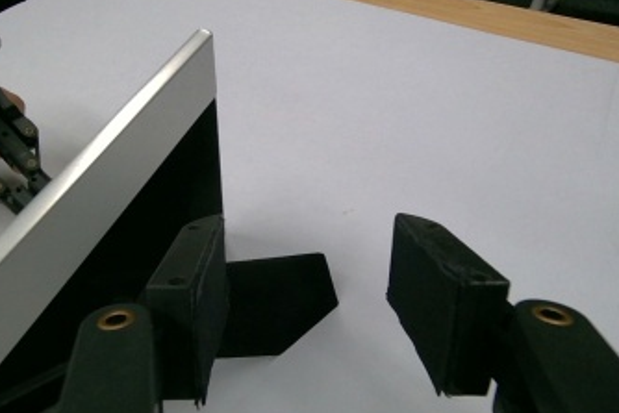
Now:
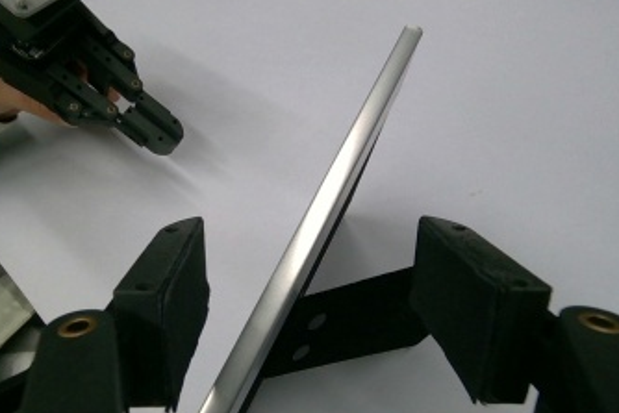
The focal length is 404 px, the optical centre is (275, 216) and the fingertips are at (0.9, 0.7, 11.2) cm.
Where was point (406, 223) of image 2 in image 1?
[283, 239]
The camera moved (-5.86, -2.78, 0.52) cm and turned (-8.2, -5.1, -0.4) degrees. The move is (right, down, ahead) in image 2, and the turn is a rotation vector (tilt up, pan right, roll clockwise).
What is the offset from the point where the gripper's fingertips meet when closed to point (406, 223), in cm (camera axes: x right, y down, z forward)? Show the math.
Match in image 1: (283, 239)
Lens distortion: small
Corrected for the turn = (283, 239) rotated by (8.2, 5.1, 0.4) degrees = (319, 181)
Disparity in x = 319 - 406 = -87 px
Pixels from centre = 319 - 275 = 44 px
Depth = (focal length * move right - pixels from centre * move ahead) / disparity = (404 * (-5.86) - 44 * 0.52) / (-87) = (-2367.44 - 22.88) / (-87) = -2390.32 / (-87) = 27.5 cm
Right of the camera = (x - centre x) * depth / focal length = (406 - 275) * 27.5 / 404 = 8.9 cm
Down from the camera = (y - centre y) * depth / focal length = (223 - 216) * 27.5 / 404 = 0.5 cm
From the fingertips = (right, down, depth) - fingertips = (8.9, 0.5, 27.5) - (0.9, 0.7, 11.2) = (8.0, -0.2, 16.3) cm
Is that point where the fingertips would close? no
